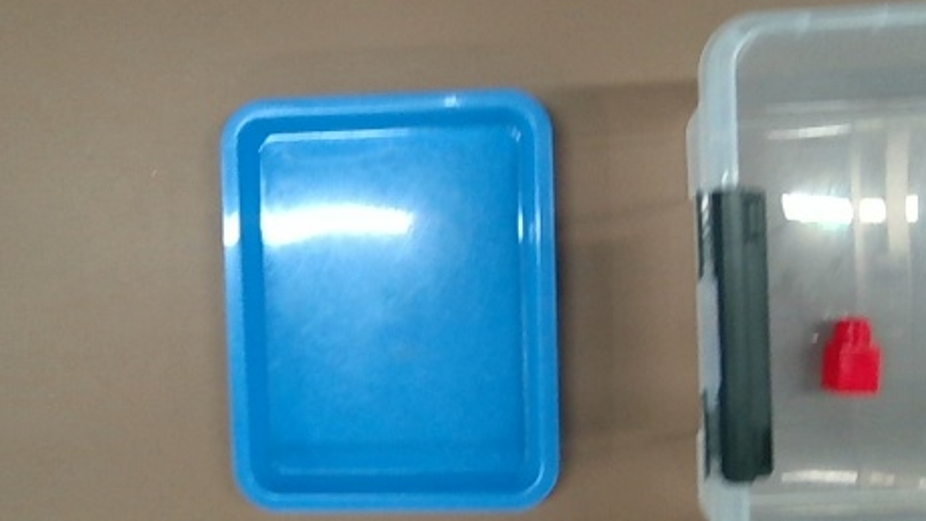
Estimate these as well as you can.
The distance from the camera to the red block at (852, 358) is 59.6 centimetres.
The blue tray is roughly 26.2 centimetres across.
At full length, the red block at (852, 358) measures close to 5.7 centimetres.
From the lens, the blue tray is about 64.8 centimetres away.
